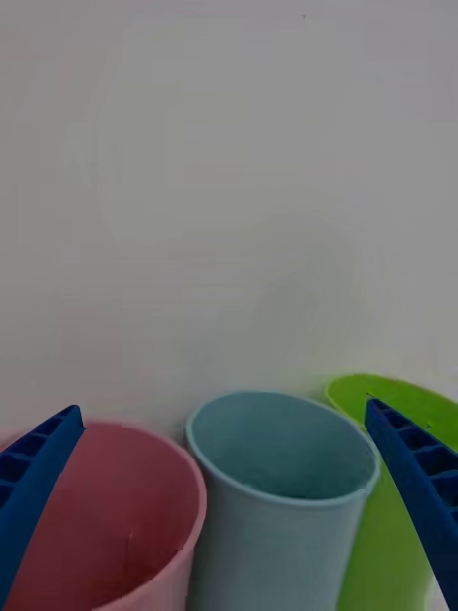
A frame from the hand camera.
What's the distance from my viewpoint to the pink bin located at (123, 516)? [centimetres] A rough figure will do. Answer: 32 centimeters
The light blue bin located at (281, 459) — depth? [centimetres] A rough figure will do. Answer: 41 centimeters
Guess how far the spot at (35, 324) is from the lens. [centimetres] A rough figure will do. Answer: 29 centimeters
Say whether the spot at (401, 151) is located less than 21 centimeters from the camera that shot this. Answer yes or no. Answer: No
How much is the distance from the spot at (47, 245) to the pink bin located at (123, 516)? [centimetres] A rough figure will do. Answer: 23 centimeters
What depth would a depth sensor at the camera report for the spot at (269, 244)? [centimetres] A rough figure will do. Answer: 37 centimeters
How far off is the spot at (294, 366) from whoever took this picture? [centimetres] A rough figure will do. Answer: 44 centimeters
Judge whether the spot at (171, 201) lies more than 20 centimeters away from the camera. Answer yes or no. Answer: Yes
